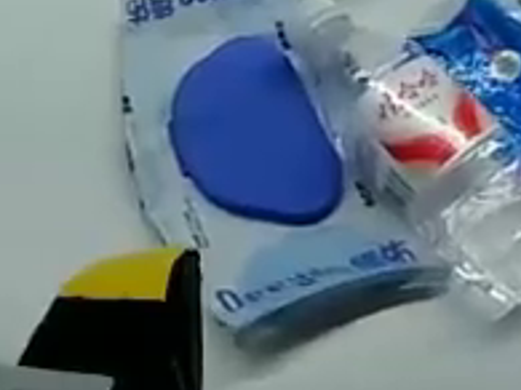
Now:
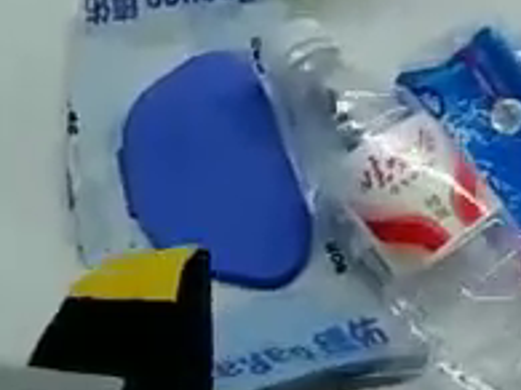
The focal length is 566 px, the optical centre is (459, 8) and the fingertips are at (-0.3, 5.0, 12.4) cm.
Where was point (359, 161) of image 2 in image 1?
[374, 98]
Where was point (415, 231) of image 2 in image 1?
[429, 149]
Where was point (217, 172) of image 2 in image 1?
[256, 130]
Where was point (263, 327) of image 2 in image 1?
[303, 256]
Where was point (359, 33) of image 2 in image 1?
[367, 6]
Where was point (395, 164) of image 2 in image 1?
[404, 96]
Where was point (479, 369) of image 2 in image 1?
[497, 275]
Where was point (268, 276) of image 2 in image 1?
[304, 211]
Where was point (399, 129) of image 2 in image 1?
[404, 69]
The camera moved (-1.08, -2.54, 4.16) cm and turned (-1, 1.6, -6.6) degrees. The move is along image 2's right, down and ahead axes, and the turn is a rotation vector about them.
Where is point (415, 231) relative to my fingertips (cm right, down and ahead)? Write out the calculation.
In image 1: (429, 149)
Lens distortion: too large to triangulate
Estimated depth ≈ 18.3 cm
Right of the camera ≈ -1.5 cm
Down from the camera ≈ 7.6 cm
From the fingertips = (right, down, depth) - fingertips = (-1.5, 7.6, 18.3) - (-0.3, 5.0, 12.4) = (-1.2, 2.6, 5.9) cm
If I closed now, would that point be between the fingertips? no
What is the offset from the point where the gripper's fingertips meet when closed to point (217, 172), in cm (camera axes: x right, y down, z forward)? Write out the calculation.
In image 1: (256, 130)
Lens distortion: too large to triangulate
Estimated depth ≈ 21.2 cm
Right of the camera ≈ -10.0 cm
Down from the camera ≈ 6.8 cm
From the fingertips = (right, down, depth) - fingertips = (-10.0, 6.8, 21.2) - (-0.3, 5.0, 12.4) = (-9.7, 1.8, 8.8) cm
If I closed now, would that point be between the fingertips? no
